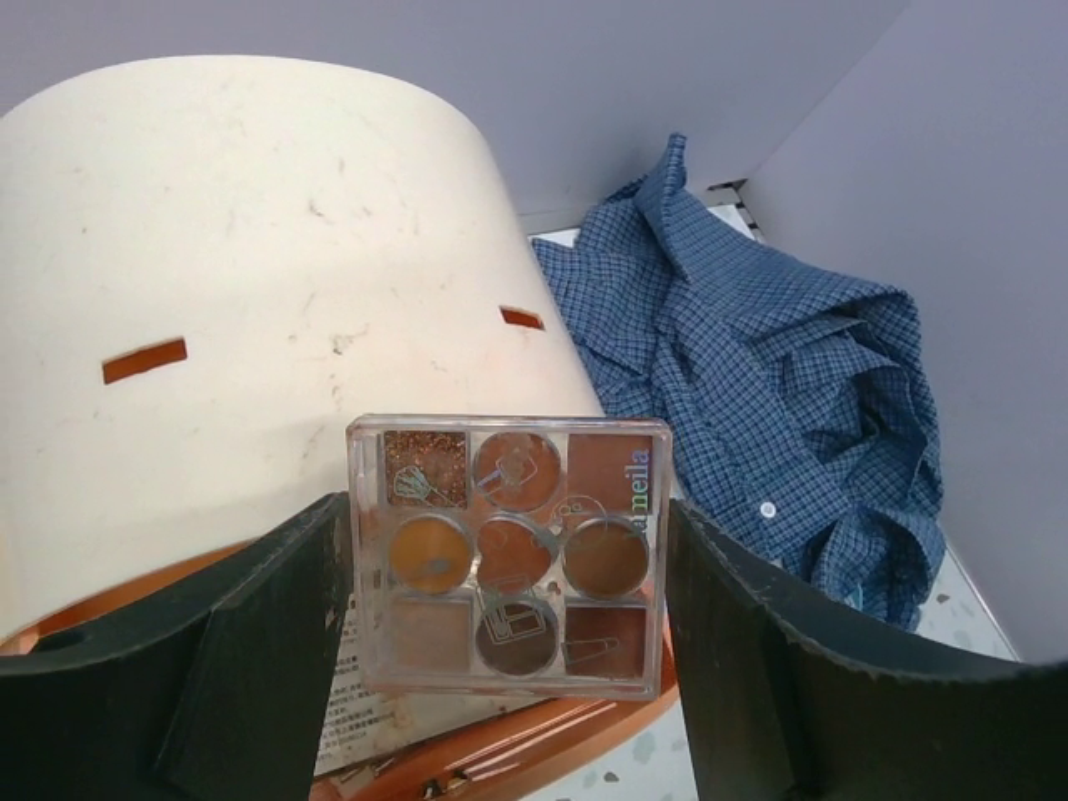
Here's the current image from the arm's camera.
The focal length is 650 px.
Judging by the image, how wide do you think the eyeshadow palette is? Report lengths in cm. Answer in JSON.

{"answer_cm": 6.5}

Give me the depth of the eyeshadow palette. Report lengths in cm. Answer in JSON.

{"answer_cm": 13.6}

From where this photo was taken, how far away is the blue checked shirt? Report lengths in cm. Answer in JSON.

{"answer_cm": 55.8}

